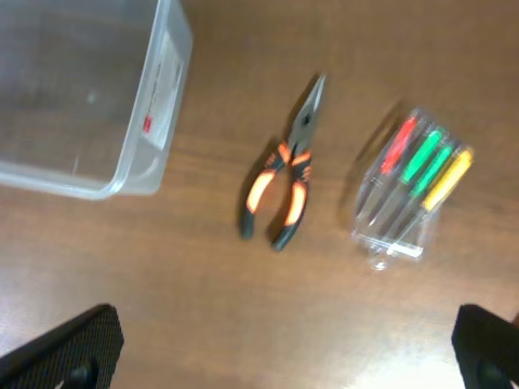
Q: up or down in the cam view to aim at the container located at 64,69
A: up
Q: The container located at 64,69, left of the hand or right of it?
A: left
Q: How far should I advance the hand so its fingertips are level with the container located at 64,69? Use millimeters. Roughly is fine. Just the number.
A: 294
Q: how far is the hand from the orange pliers located at 292,151 at the finger tips
Use millimeters. Roughly is fine. Just the number.
A: 245
